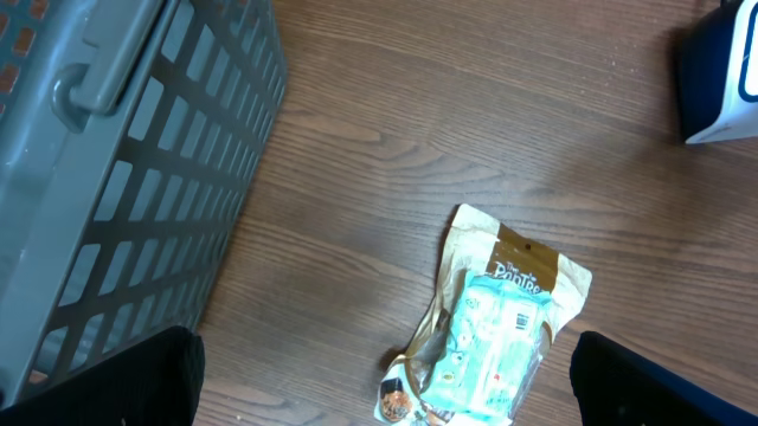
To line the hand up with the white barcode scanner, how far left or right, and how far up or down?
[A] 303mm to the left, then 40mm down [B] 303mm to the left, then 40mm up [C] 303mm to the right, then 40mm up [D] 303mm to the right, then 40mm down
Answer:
[C]
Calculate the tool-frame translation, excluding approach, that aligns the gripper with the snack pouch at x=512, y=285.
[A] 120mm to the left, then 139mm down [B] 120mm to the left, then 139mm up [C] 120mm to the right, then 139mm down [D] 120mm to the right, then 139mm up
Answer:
[C]
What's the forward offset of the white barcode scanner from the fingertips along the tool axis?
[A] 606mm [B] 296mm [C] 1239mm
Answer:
[B]
